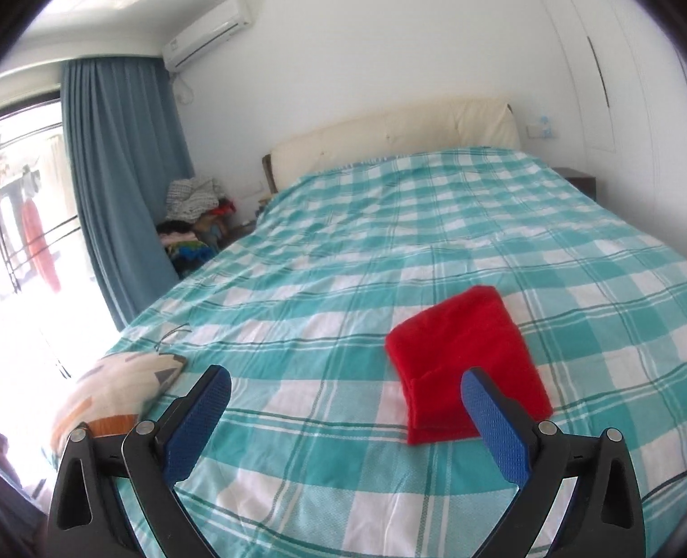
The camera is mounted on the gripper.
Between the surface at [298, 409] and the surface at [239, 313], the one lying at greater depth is the surface at [239, 313].
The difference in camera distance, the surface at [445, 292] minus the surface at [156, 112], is -114.9 centimetres.
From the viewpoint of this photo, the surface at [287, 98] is 168.4 centimetres away.
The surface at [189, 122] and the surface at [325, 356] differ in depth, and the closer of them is the surface at [325, 356].
